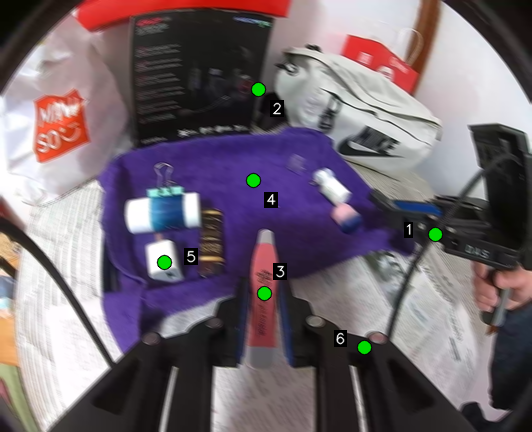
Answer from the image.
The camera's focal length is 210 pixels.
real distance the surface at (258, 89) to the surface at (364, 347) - 367 mm
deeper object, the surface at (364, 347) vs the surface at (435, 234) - The surface at (435, 234)
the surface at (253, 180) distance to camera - 271 mm
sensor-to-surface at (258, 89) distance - 288 mm
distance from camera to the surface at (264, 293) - 116 mm
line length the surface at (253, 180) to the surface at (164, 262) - 166 mm
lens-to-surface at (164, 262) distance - 153 mm
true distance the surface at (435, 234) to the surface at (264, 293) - 144 mm
